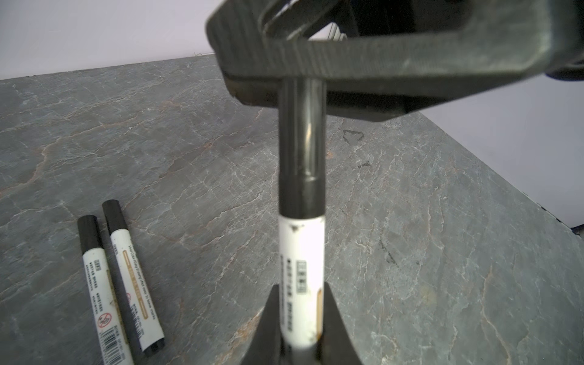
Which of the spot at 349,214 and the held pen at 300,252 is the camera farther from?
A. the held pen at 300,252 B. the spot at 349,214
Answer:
B.
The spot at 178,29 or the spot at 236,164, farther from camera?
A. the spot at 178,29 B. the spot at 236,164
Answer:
A.
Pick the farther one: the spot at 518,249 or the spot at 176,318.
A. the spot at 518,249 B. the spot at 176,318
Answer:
A.
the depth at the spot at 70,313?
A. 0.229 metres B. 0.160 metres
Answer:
B.
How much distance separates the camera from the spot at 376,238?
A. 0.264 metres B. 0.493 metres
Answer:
A.
